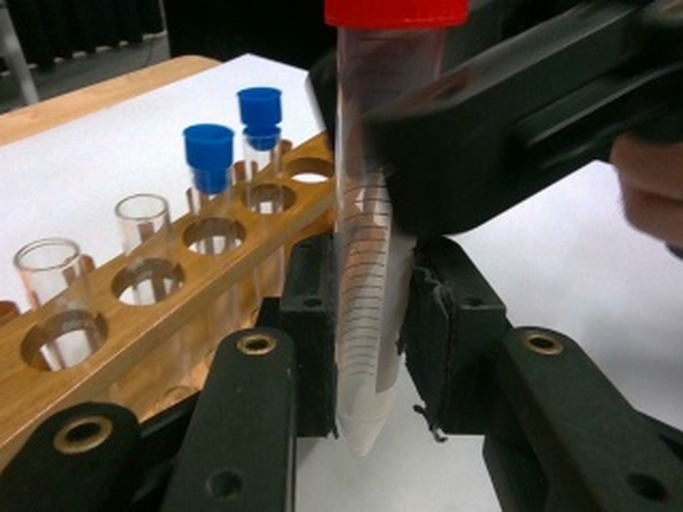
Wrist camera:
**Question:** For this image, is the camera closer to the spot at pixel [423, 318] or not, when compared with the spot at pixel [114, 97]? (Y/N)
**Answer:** Y

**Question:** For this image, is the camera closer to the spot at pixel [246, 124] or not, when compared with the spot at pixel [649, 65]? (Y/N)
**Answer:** N

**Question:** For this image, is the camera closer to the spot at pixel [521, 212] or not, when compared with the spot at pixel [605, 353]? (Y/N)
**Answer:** N

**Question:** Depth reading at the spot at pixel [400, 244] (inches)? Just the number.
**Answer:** 3.0

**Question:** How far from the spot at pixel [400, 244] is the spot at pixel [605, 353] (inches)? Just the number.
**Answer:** 9.1

